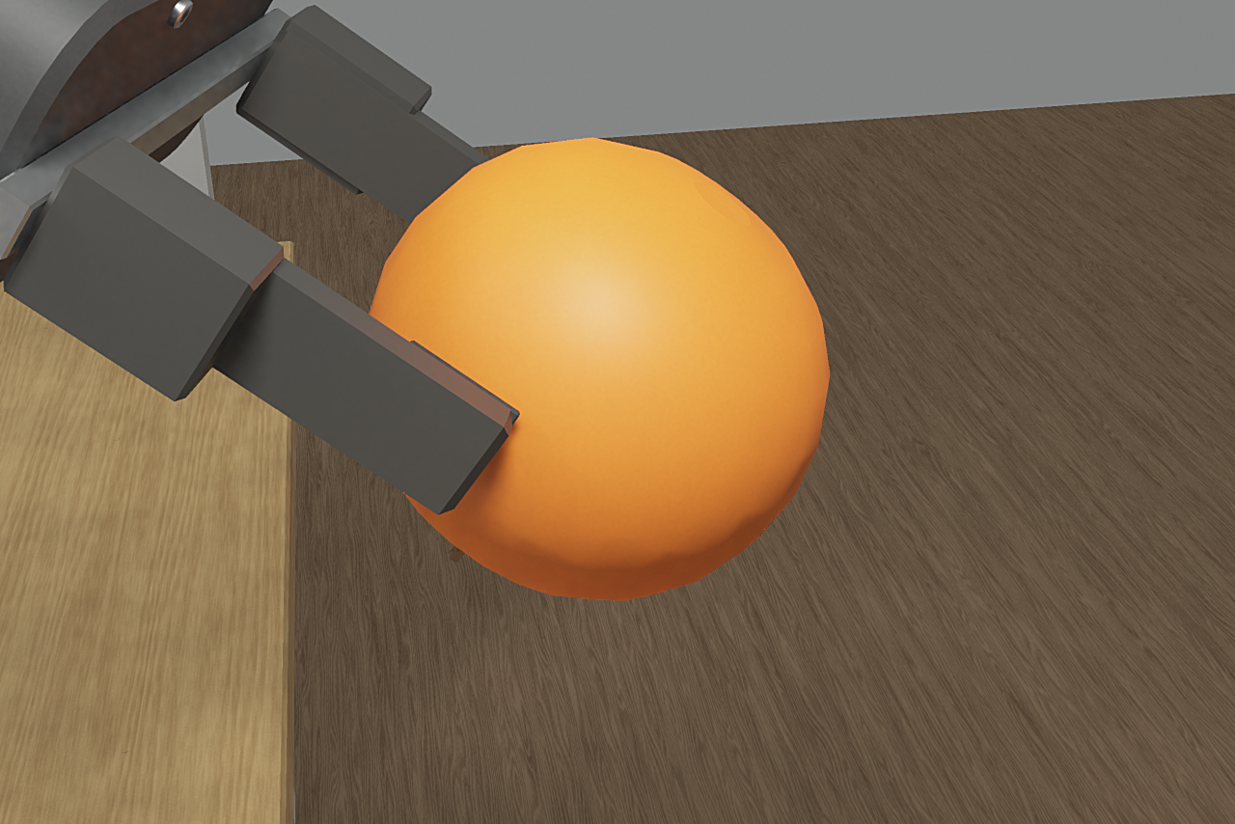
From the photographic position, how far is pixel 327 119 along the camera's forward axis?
0.324m

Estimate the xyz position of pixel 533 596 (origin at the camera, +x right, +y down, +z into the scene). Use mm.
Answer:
(-124, 271, 2446)

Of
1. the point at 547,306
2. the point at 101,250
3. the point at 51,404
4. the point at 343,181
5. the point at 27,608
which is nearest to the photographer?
the point at 101,250

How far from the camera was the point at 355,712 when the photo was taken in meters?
2.203

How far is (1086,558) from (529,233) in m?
2.376

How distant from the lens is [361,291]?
3517 mm

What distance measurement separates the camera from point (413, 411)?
9.70 inches

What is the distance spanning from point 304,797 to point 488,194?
6.196ft

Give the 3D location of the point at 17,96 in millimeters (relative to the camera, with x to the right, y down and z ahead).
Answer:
(-80, -42, 222)

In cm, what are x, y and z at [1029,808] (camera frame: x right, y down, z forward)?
(49.5, 47.7, 200.6)

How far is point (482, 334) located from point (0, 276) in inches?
3.02

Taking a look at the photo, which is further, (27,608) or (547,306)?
(27,608)

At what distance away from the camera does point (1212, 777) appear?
80.70 inches

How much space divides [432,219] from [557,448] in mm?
47

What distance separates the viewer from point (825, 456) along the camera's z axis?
110.86 inches

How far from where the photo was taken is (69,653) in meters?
0.720

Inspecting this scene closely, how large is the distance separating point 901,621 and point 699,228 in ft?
7.094

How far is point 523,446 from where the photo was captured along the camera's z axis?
0.256 metres

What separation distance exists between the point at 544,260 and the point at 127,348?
0.064 m

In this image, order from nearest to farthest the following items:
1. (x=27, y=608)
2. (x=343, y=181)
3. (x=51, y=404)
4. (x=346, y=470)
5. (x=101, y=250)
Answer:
(x=101, y=250) → (x=343, y=181) → (x=27, y=608) → (x=51, y=404) → (x=346, y=470)

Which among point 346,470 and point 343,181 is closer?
point 343,181

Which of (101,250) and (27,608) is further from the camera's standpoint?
(27,608)

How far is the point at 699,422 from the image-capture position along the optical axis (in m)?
0.257
